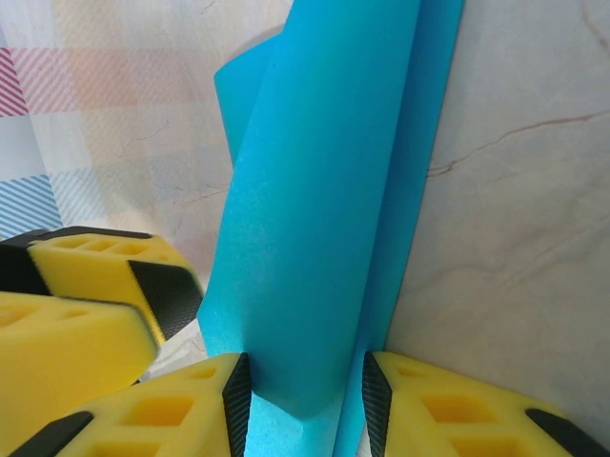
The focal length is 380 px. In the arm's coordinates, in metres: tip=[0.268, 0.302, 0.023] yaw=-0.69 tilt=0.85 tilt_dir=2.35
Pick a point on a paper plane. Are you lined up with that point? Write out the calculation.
Paper plane: pixel (324, 190)
Where the gripper would land if lowered vertically: (306, 370)
Gap right in the picture ≈ 0.009 m
Gap up in the picture ≈ 0.049 m
Picture right, in the arm's axes = (cos(yaw), sin(yaw)) = (cos(-0.69), sin(-0.69)) = (0.771, -0.637)
Picture up, in the arm's axes = (-sin(yaw), cos(yaw)) = (0.637, 0.771)
Move = gap right · picture right + gap up · picture up = 0.009 · (0.771, -0.637) + 0.049 · (0.637, 0.771) = (0.038, 0.032) m
Target = tip + move = (0.268, 0.302) + (0.038, 0.032) = (0.306, 0.334) m
Distance to move = √(0.038² + 0.032²) = 0.050 m
Lined up (within 0.02 m)? 0.050 ≥ 0.02, so no
